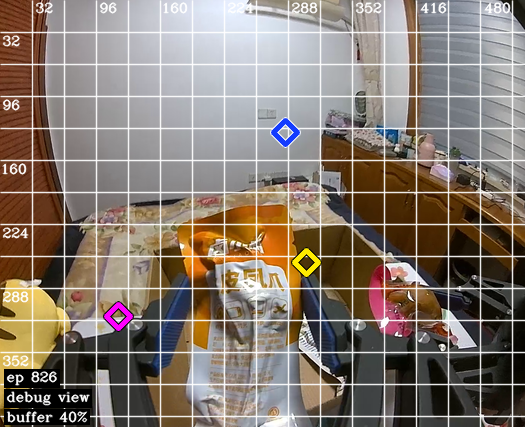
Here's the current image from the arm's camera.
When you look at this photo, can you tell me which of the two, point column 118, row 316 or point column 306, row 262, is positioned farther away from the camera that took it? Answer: point column 118, row 316
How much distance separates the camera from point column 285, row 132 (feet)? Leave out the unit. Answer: 6.8
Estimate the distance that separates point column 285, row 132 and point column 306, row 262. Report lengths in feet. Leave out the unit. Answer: 6.2
